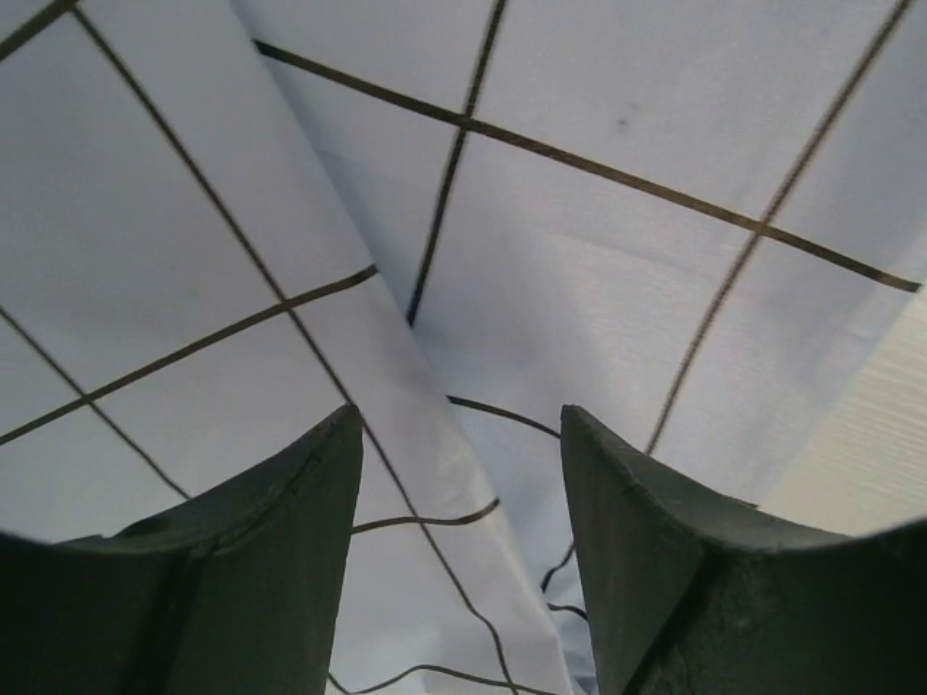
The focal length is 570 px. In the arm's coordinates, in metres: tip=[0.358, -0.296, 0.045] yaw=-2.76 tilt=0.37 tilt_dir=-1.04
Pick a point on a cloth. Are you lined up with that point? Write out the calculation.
Cloth: pixel (609, 290)
Going straight down, the gripper lands at: (465, 365)
Offset right in the image ≈ 0.041 m
Offset up in the image ≈ 0.026 m
Image right, in the arm's axes = (cos(yaw), sin(yaw)) = (cos(-2.76), sin(-2.76)) = (-0.928, -0.372)
Image up, in the arm's axes = (-sin(yaw), cos(yaw)) = (0.372, -0.928)
Move = offset right × image right + offset up × image up = 0.041 × (-0.928, -0.372) + 0.026 × (0.372, -0.928) = (-0.028, -0.039) m
Target = tip + move = (0.358, -0.296) + (-0.028, -0.039) = (0.330, -0.335) m
Length of the move = √((-0.028)² + (-0.039)²) = 0.048 m
Lined up (within 0.02 m)? 0.048 ≥ 0.02, so no
